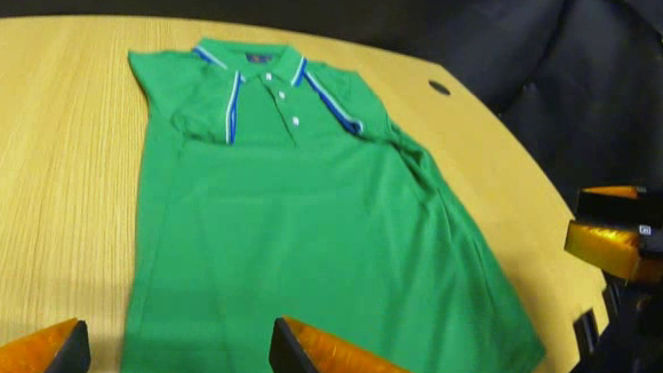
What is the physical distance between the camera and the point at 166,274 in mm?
200

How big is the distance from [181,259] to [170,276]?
0.051 feet

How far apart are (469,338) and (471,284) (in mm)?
56

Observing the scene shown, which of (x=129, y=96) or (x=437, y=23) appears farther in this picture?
(x=437, y=23)

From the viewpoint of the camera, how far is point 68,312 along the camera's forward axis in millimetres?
155

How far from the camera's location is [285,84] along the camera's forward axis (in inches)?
17.02

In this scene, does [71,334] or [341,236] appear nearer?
[71,334]

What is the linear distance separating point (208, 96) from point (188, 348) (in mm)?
274

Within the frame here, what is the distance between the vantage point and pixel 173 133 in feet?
0.953

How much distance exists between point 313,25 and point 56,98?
49.9 cm

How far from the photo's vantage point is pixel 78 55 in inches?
13.43

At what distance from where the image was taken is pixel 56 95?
274 millimetres

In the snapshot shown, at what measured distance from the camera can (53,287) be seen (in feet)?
0.523

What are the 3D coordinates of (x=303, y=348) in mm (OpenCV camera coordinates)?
(-6, 66, 122)

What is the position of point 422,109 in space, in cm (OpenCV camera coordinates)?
(15.1, -13.2, 55.9)

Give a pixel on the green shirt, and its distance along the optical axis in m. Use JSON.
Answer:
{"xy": [304, 246], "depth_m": 0.261}

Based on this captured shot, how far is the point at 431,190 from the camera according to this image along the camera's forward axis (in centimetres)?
37.1

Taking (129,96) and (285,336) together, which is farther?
(129,96)
